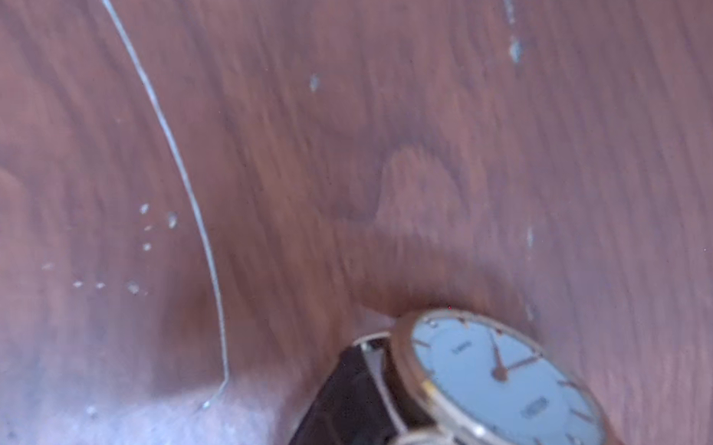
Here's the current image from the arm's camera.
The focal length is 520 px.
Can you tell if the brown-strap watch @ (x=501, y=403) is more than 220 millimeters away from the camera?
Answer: No
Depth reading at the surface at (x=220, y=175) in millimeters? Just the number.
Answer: 100
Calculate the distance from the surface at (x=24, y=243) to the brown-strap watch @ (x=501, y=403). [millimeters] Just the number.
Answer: 94
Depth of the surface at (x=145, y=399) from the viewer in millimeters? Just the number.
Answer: 104
